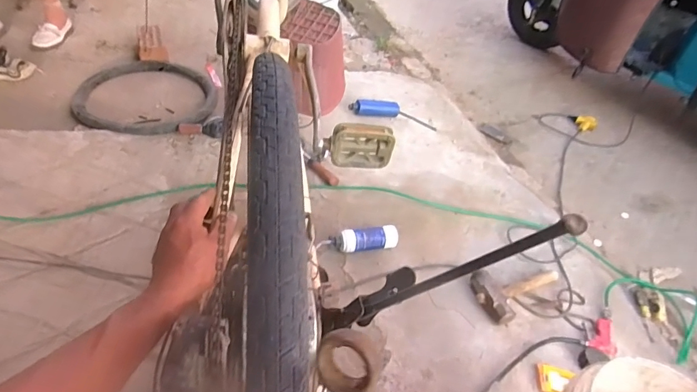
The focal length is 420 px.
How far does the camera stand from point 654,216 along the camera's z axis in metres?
1.599

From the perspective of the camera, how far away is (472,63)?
2349 millimetres

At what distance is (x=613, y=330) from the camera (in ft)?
3.802

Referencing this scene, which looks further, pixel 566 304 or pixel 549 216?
pixel 549 216

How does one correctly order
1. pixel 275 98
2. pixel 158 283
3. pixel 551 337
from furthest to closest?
pixel 551 337 → pixel 158 283 → pixel 275 98

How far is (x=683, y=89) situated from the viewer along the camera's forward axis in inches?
69.58

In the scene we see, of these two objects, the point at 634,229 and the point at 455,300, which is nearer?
the point at 455,300

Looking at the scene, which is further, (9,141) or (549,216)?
(549,216)

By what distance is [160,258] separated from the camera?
18.71 inches

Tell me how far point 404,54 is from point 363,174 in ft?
4.118

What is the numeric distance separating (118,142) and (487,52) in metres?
1.965

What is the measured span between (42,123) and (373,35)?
5.900 ft

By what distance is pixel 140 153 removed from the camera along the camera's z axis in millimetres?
1362

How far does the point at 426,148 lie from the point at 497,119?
0.561 meters

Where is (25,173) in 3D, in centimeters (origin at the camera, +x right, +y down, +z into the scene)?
(-89.1, -6.3, 116.7)

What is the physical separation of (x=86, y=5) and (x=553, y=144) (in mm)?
2385

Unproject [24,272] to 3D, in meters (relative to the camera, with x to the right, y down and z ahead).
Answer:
(-0.741, 0.175, 0.966)

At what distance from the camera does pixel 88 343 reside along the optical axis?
1.196 feet

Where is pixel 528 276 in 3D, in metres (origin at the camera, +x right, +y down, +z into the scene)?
(0.522, 0.233, 1.227)

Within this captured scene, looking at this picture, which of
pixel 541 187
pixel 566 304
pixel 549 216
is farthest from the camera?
pixel 541 187

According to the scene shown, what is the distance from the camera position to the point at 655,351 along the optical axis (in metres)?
1.169

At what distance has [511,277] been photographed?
4.003ft

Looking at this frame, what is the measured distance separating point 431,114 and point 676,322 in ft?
3.697
